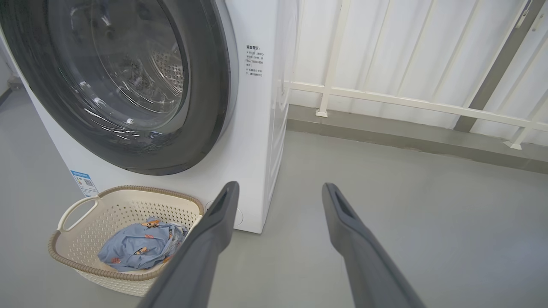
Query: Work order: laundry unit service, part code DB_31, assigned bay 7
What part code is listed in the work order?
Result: The part code listed is DB_31.
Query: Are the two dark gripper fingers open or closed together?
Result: The gripper fingers are open, with a gap between them.
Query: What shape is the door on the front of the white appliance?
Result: The door is round.
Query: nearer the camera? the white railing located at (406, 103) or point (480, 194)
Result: Point (480, 194)
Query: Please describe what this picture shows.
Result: A gripper's two dark fingers reach over a grey floor beside a white front-loading washing machine, with a cream basket holding blue patterned cloth in front of it and a white railing along the wall behind.
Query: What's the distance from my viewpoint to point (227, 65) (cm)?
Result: About 30.4 cm
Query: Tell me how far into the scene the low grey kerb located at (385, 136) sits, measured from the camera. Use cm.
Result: About 111.6 cm
